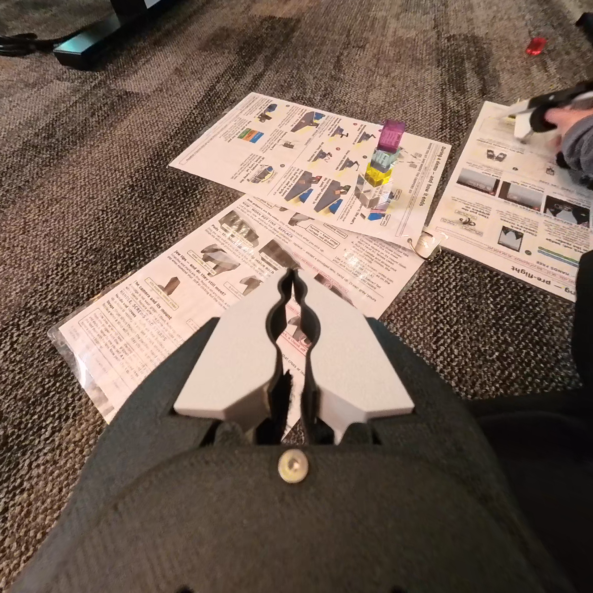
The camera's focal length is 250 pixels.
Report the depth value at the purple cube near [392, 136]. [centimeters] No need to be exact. 30
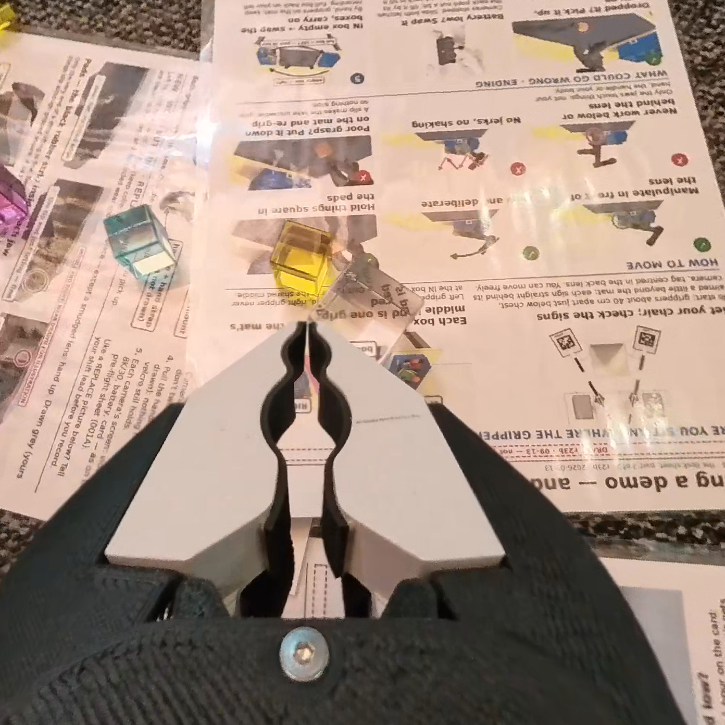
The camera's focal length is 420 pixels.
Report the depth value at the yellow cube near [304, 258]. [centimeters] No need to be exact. 21
